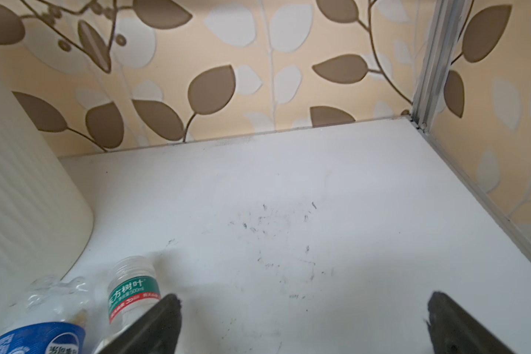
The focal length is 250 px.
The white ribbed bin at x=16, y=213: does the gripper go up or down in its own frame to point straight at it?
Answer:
Down.
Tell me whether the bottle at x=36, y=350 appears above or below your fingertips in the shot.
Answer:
Below.
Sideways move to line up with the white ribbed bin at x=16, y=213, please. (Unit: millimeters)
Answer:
Left 280 millimeters.
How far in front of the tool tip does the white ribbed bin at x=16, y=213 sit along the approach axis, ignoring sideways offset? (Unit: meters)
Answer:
~0.133 meters.
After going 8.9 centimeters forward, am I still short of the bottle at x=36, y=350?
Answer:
No.
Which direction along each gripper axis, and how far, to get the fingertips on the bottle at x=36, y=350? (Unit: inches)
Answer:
Left 8.0 inches / down 4.4 inches / forward 1.9 inches.
